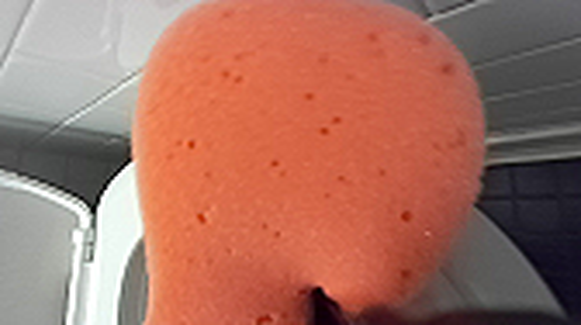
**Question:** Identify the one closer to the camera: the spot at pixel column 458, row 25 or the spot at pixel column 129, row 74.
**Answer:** The spot at pixel column 458, row 25

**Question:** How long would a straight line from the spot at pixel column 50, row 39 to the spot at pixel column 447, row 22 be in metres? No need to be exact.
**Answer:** 0.39m

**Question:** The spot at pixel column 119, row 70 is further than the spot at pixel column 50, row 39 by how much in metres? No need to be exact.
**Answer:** 0.06m

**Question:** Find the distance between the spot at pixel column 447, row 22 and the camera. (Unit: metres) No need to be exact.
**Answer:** 0.27m

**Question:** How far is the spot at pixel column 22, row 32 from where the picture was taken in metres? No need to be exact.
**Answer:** 0.30m

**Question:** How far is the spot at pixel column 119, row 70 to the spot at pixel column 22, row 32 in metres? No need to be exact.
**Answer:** 0.09m

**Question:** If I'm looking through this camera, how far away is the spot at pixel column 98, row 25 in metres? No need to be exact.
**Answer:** 0.29m

